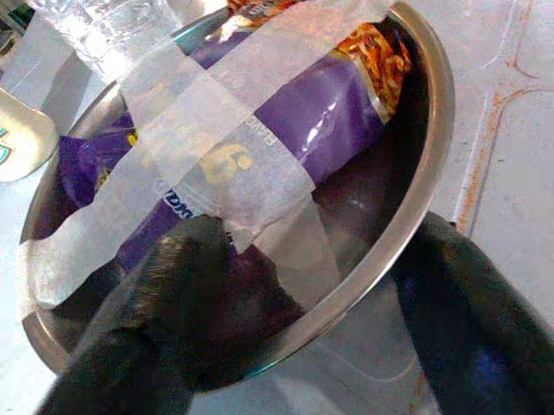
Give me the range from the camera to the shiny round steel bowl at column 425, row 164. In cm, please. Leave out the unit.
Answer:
7.5
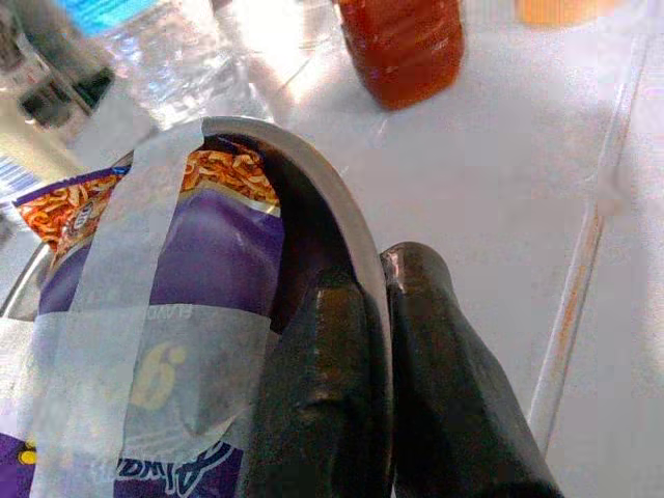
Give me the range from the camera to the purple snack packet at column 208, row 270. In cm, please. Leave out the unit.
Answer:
10.2
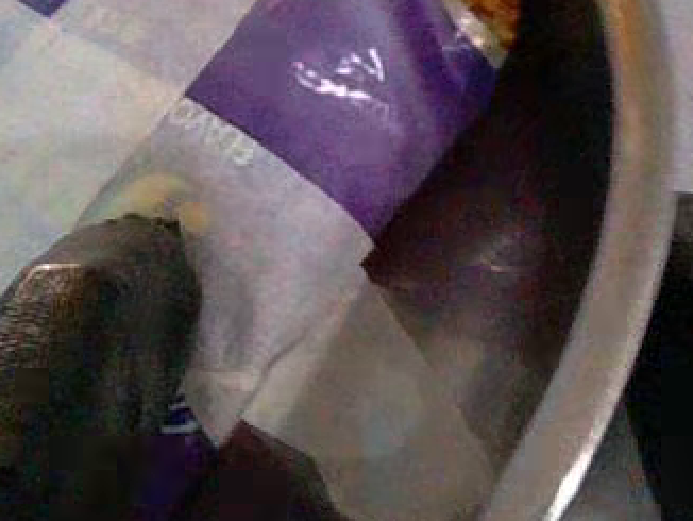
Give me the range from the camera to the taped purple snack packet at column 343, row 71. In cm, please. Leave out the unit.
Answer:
10.2
